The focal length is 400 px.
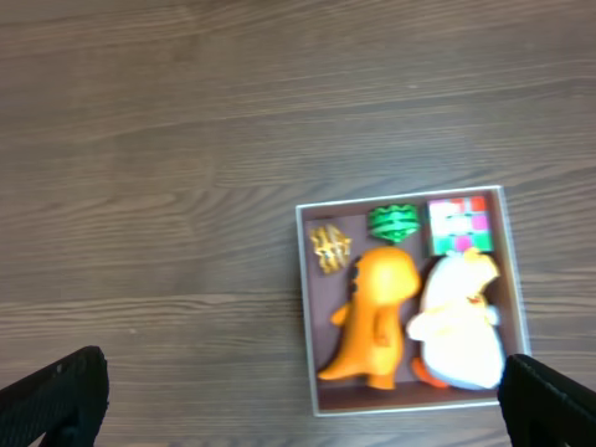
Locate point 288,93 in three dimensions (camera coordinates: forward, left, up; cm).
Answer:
(49.4, 1.1, 15.9)

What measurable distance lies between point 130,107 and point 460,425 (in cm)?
53.4

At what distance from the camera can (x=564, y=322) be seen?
1.403 ft

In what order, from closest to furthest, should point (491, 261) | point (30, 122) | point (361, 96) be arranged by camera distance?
point (491, 261), point (361, 96), point (30, 122)

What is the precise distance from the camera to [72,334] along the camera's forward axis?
47.6 centimetres

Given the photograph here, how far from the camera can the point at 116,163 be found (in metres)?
0.502

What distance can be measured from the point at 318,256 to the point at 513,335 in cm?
20.9

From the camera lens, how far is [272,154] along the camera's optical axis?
48.5 cm

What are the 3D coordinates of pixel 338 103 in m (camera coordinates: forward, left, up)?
(0.486, -0.049, 0.145)

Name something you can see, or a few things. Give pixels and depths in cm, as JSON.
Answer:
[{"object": "dinosaur", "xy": [369, 317], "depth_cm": 38.9}, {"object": "container", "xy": [325, 294], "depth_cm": 45.5}]

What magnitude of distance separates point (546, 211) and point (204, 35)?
1.525ft

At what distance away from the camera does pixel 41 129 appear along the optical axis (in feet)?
1.701

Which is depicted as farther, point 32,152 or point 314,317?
point 32,152

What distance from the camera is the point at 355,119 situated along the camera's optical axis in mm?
481

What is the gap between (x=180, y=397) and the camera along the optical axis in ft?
1.490

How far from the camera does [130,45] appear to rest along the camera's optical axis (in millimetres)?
523

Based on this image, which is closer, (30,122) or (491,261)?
(491,261)

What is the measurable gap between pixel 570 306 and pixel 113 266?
1.709 feet
